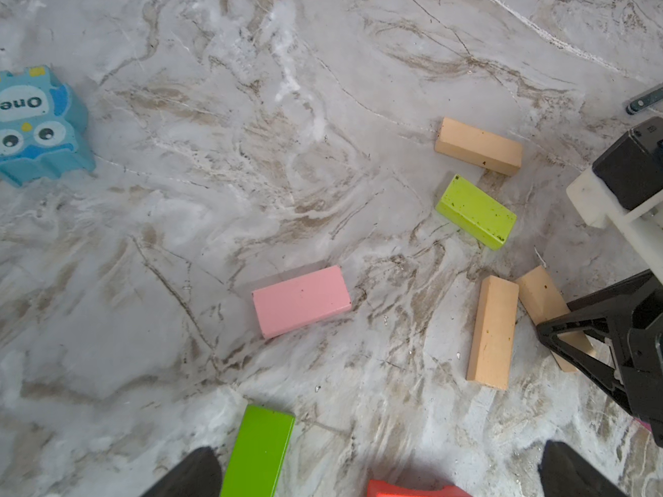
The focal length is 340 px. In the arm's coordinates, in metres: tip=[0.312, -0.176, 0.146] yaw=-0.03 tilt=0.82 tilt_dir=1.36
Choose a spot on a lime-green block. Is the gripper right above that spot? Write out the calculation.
Lime-green block: at (252, 475)
Going straight down, the gripper lands at: (337, 430)
Gap right in the picture ≈ -0.048 m
Gap up in the picture ≈ -0.020 m
Picture right, in the arm's axes = (cos(yaw), sin(yaw)) = (cos(-0.03), sin(-0.03)) = (1.000, -0.030)
Picture up, in the arm's axes = (-sin(yaw), cos(yaw)) = (0.030, 1.000)
Move = gap right × picture right + gap up × picture up = -0.048 × (1.000, -0.030) + (-0.020) × (0.030, 1.000) = (-0.049, -0.019) m
Goal = tip + move = (0.312, -0.176) + (-0.049, -0.019) = (0.263, -0.195) m
Distance to move = √((-0.049)² + (-0.019)²) = 0.053 m
Lined up (within 0.02 m)? 0.053 ≥ 0.02, so no
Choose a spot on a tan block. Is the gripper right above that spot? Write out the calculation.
Tan block: at (464, 142)
Going straight down, the gripper lands at: (337, 430)
Gap right in the picture ≈ 0.098 m
Gap up in the picture ≈ 0.212 m
Picture right, in the arm's axes = (cos(yaw), sin(yaw)) = (cos(-0.03), sin(-0.03)) = (1.000, -0.030)
Picture up, in the arm's axes = (-sin(yaw), cos(yaw)) = (0.030, 1.000)
Move = gap right × picture right + gap up × picture up = 0.098 × (1.000, -0.030) + 0.212 × (0.030, 1.000) = (0.104, 0.209) m
Goal = tip + move = (0.312, -0.176) + (0.104, 0.209) = (0.416, 0.033) m
Distance to move = √(0.104² + 0.209²) = 0.233 m
Lined up (within 0.02 m)? 0.233 ≥ 0.02, so no
